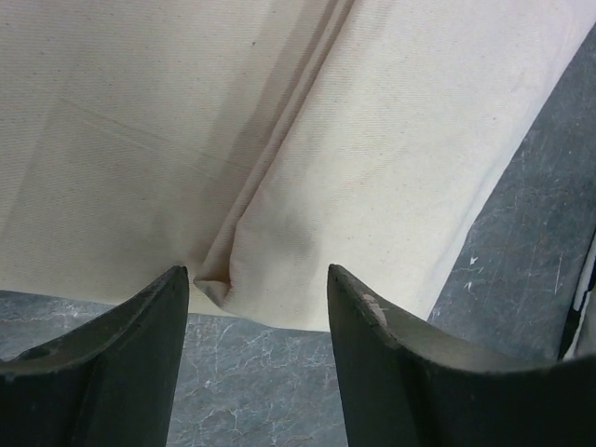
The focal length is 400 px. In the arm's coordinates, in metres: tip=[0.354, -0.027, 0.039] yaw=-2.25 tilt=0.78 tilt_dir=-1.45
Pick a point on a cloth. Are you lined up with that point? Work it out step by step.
Cloth: at (108, 140)
Spot straight below the gripper: (256, 275)
Gap right in the picture ~ -0.039 m
Gap up in the picture ~ 0.050 m
Picture right, in the arm's axes = (cos(yaw), sin(yaw)) = (cos(-2.25), sin(-2.25)) = (-0.628, -0.778)
Picture up, in the arm's axes = (-sin(yaw), cos(yaw)) = (0.778, -0.628)
Move = gap right * picture right + gap up * picture up = -0.039 * (-0.628, -0.778) + 0.050 * (0.778, -0.628) = (0.063, -0.001) m
Target = tip + move = (0.354, -0.027) + (0.063, -0.001) = (0.417, -0.028) m
Distance to move = sqrt(0.063**2 + (-0.001)**2) = 0.063 m
Lined up (within 0.02 m)? 0.063 >= 0.02, so no
